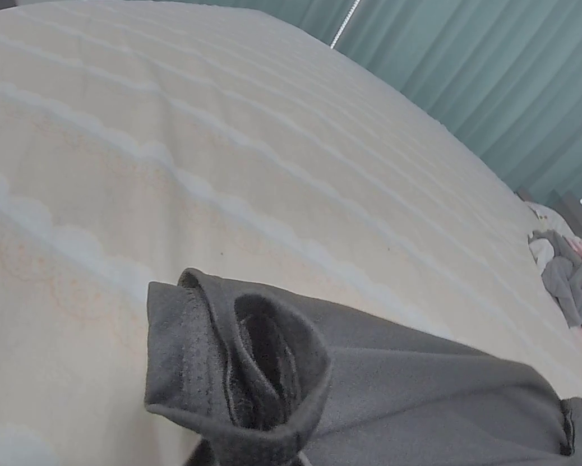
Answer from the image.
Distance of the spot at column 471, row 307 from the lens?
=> The depth is 246 mm.
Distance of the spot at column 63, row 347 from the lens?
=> The depth is 76 mm.
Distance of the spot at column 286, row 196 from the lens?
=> The depth is 203 mm.
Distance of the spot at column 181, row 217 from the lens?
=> The depth is 144 mm.
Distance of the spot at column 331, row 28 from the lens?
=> The depth is 1324 mm.
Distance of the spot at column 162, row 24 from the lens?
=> The depth is 380 mm.
